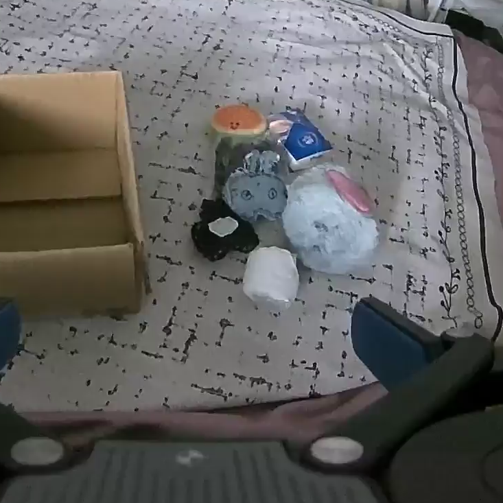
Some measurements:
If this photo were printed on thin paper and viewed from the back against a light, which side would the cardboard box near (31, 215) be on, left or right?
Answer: right
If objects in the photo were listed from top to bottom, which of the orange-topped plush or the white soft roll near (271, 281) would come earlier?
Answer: the orange-topped plush
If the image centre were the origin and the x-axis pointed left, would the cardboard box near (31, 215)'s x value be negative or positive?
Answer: positive
